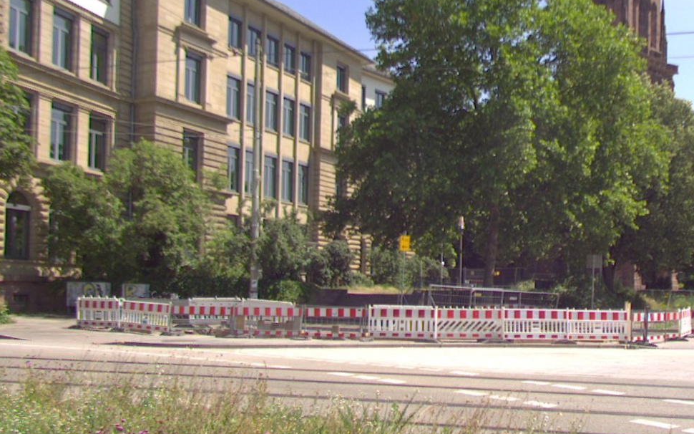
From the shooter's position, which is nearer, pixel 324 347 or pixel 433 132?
pixel 324 347

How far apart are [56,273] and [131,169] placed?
22.4 feet

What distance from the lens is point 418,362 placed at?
15384 mm

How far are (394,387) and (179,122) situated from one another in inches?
1345

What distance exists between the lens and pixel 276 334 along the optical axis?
2588cm

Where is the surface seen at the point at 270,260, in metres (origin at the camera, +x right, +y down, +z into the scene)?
(-3.07, 1.78, 30.46)

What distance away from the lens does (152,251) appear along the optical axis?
35.1 m

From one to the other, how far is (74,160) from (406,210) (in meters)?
16.9

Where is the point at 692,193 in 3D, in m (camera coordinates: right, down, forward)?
(21.98, -1.56, 42.86)

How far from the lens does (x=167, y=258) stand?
33.1m

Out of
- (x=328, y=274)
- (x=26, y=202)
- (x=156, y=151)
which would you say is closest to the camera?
(x=156, y=151)

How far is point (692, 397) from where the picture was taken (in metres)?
9.80

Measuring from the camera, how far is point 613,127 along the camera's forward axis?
118 feet

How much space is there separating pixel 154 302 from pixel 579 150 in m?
19.4

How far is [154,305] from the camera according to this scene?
28.8 metres

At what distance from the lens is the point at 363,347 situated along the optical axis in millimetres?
20573

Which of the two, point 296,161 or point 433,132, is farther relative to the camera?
point 296,161

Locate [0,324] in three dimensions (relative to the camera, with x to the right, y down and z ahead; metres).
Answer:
(-12.79, 4.01, 29.17)

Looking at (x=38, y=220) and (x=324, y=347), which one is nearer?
(x=324, y=347)

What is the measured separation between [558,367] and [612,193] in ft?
73.9

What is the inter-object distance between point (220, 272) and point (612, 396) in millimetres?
25003

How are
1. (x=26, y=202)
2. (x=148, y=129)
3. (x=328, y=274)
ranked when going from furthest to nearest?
(x=328, y=274), (x=148, y=129), (x=26, y=202)

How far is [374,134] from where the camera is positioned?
33.7 meters
